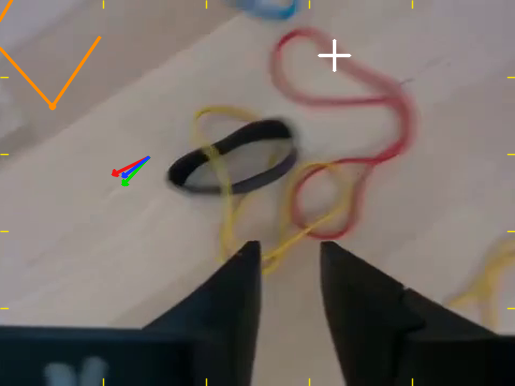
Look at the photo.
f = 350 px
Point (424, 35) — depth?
Around 17.3 centimetres.
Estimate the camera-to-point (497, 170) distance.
It's roughly 17.1 centimetres from the lens.
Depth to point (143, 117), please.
It's roughly 16.9 centimetres from the lens.
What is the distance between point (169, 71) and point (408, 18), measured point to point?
Just about 12.1 centimetres.
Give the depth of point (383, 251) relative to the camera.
About 16.9 centimetres.
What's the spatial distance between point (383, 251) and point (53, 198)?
Best guess: 16.4 centimetres.
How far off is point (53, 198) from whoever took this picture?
Roughly 16.7 centimetres.
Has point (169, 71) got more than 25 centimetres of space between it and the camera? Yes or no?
no
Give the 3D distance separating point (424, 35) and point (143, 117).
I get 14.4 centimetres.
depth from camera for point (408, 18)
That's 17.3 centimetres.
